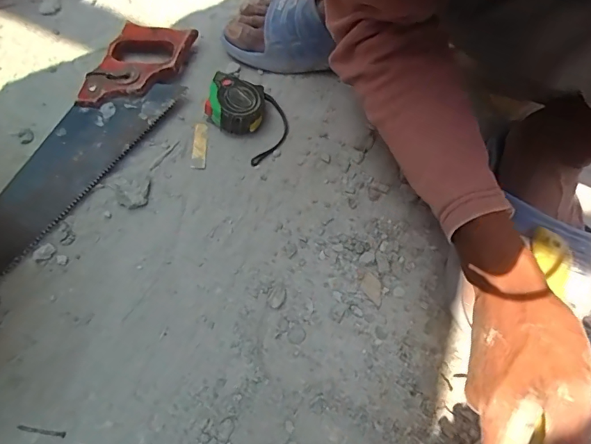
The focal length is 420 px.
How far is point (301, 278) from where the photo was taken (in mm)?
407

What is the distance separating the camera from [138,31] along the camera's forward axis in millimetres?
475

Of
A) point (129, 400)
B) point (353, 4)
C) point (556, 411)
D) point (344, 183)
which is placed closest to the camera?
point (556, 411)

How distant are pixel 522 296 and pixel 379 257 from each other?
15.3 cm

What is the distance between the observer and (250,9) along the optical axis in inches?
20.18

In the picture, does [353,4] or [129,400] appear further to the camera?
[129,400]

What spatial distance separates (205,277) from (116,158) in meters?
0.160

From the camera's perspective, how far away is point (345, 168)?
1.520ft

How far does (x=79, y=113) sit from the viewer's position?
43.7 cm

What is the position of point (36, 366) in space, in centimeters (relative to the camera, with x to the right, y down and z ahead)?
(-21.8, 12.0, 34.5)

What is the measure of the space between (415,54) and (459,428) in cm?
30.9

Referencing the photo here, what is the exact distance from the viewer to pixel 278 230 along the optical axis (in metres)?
0.426

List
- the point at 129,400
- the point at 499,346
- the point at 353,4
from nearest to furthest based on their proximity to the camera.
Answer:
the point at 499,346 → the point at 353,4 → the point at 129,400

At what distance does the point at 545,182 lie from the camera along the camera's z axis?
39.5 centimetres

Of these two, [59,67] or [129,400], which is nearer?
[129,400]

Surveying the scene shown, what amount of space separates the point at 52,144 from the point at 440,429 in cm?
45.8

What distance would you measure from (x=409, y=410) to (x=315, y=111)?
1.061 feet

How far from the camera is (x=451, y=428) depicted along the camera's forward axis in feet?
1.210

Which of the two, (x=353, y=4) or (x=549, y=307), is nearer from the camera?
(x=549, y=307)

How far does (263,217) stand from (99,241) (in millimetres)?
162

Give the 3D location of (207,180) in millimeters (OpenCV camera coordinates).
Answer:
(-95, -45, 438)

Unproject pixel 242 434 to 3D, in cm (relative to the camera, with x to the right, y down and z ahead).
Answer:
(-4.4, 16.9, 34.5)

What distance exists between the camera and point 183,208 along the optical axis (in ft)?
1.381
